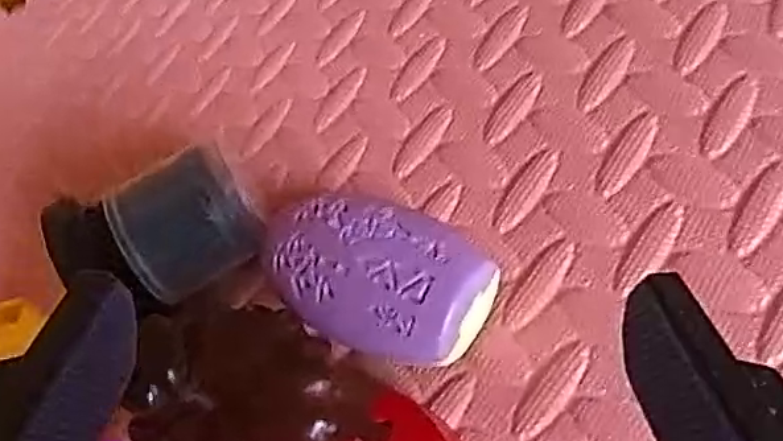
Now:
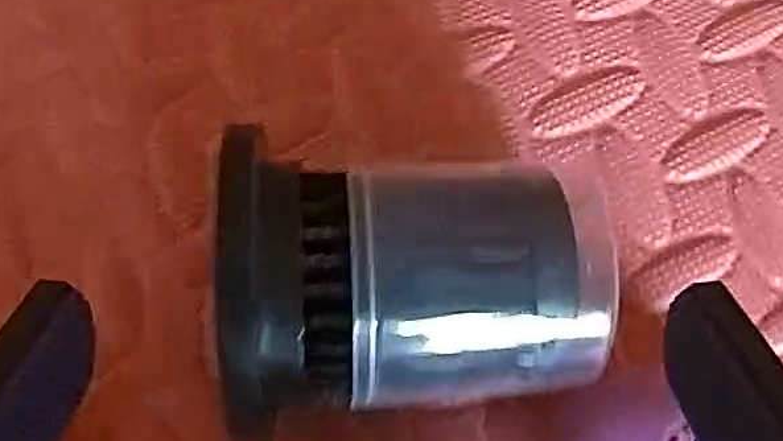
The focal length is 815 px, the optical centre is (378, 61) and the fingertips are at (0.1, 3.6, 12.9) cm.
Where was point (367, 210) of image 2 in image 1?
[114, 208]
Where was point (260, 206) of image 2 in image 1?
[62, 236]
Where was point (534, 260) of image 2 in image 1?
[189, 181]
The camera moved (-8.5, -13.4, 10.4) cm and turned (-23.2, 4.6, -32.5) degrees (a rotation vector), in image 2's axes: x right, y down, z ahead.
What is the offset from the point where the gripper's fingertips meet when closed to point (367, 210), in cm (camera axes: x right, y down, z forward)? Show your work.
In image 1: (114, 208)
Lens distortion: small
Corrected for the turn = (114, 208) rotated by (23.2, -4.6, 32.5) degrees = (83, -310)
Shift in y = -310 - 210 = -520 px
Pixels from centre = -310 - 61 = -371 px
Depth = (focal length · move down - pixels from centre · move ahead) / shift = (815 · (-13.4) - (-371) · 10.4) / (-520) = (-10921 - (-3858.4)) / (-520) = -7062.6 / (-520) = 13.6 cm
Right of the camera = (x - centre x) · depth / focal length = (367 - 378) · 13.6 / 815 = -0.2 cm
Down from the camera = (y - centre y) · depth / focal length = (210 - 61) · 13.6 / 815 = 2.5 cm
From the fingertips = (right, down, depth) - fingertips = (-0.2, 2.5, 13.6) - (0.1, 3.6, 12.9) = (-0.3, -1.1, 0.7) cm
Between the fingers? maybe
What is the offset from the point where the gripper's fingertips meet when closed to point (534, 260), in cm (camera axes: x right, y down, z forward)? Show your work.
In image 1: (189, 181)
Lens distortion: small
Corrected for the turn = (189, 181) rotated by (23.2, -4.6, 32.5) degrees = (169, -290)
Shift in y = -290 - 260 = -550 px
Pixels from centre = -290 - 61 = -351 px
Depth = (focal length · move down - pixels from centre · move ahead) / shift = (815 · (-13.4) - (-351) · 10.4) / (-550) = (-10921 - (-3650.4)) / (-550) = -7270.6 / (-550) = 13.2 cm
Right of the camera = (x - centre x) · depth / focal length = (534 - 378) · 13.2 / 815 = 2.5 cm
Down from the camera = (y - centre y) · depth / focal length = (260 - 61) · 13.2 / 815 = 3.2 cm
From the fingertips = (right, down, depth) - fingertips = (2.5, 3.2, 13.2) - (0.1, 3.6, 12.9) = (2.4, -0.4, 0.3) cm
Between the fingers? maybe
